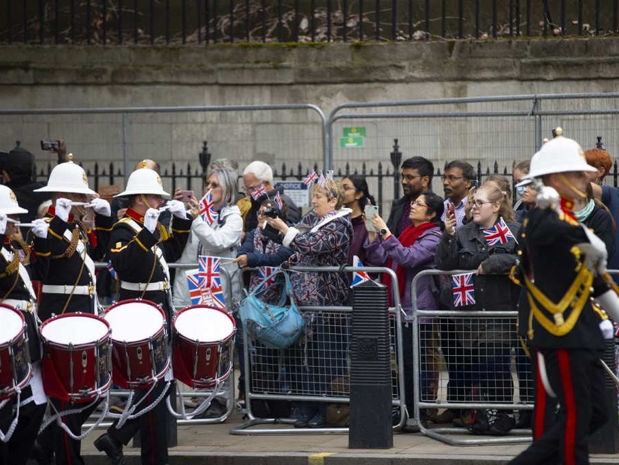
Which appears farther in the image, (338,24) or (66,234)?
(338,24)

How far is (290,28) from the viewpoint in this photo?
87.8ft

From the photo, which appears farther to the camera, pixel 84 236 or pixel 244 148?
pixel 244 148

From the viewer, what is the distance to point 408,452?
15.0 metres

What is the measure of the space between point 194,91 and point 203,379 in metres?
11.8

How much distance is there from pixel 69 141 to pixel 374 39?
166 inches

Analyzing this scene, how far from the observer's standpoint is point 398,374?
16324 millimetres

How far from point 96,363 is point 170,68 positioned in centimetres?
1297

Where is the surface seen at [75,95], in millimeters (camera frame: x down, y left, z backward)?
(-1718, 2934, -26691)

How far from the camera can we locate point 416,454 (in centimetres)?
1478

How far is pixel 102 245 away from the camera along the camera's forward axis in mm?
16198

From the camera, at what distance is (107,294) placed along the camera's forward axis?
2006 centimetres

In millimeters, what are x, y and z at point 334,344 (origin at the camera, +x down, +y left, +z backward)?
(881, -193, -16749)

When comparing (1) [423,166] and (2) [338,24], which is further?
(2) [338,24]

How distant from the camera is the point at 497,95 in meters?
24.8

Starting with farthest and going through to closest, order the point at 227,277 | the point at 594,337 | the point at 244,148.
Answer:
the point at 244,148 → the point at 227,277 → the point at 594,337

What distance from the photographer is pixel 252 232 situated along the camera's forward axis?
704 inches

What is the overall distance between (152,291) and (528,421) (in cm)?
313

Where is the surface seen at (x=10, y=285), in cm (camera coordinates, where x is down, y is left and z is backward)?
(35, 196, -1395)

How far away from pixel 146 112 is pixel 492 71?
13.8 feet

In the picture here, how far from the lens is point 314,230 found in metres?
16.8

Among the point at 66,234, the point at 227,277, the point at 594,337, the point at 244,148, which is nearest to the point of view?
the point at 594,337

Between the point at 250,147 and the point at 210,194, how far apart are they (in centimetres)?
622
